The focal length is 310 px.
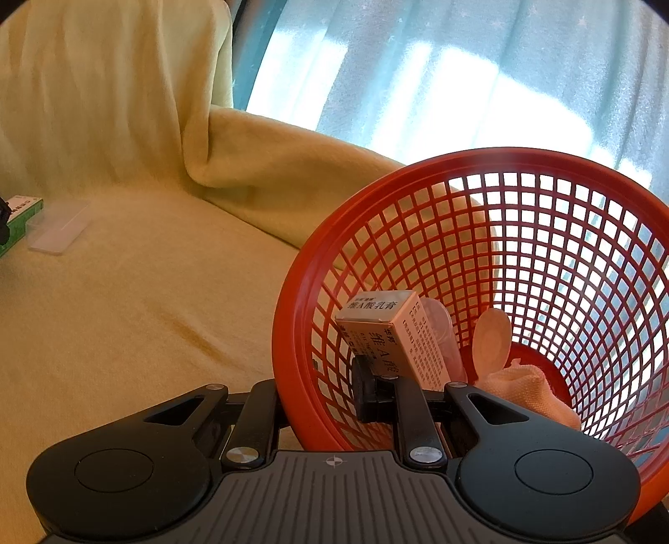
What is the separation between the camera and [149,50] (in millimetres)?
285

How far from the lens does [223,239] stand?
0.424 m

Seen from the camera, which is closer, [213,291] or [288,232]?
[213,291]

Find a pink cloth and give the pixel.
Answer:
[527, 393]

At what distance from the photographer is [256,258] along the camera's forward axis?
413 millimetres

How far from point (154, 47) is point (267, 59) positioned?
11.22 inches

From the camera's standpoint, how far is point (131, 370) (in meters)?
0.194

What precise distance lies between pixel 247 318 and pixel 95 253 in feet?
0.665

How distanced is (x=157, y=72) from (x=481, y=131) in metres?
0.549

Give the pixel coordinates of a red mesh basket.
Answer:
(544, 167)

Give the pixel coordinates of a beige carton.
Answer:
(393,335)

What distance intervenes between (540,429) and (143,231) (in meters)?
0.446

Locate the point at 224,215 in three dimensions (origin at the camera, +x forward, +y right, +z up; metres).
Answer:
(0.494, -0.191, 0.120)

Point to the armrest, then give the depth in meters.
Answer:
(293, 175), 0.440 meters

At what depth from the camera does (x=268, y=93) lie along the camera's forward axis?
545mm

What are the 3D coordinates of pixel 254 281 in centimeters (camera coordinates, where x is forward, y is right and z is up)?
(36.4, -10.0, 0.6)

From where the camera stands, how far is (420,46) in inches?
17.16

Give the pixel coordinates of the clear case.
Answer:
(59,229)

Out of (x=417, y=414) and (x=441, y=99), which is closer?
(x=417, y=414)

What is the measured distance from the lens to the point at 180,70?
0.350 m

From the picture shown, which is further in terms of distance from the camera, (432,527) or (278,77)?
(278,77)

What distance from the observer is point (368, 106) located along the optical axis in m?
0.512

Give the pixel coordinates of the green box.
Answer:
(21, 213)
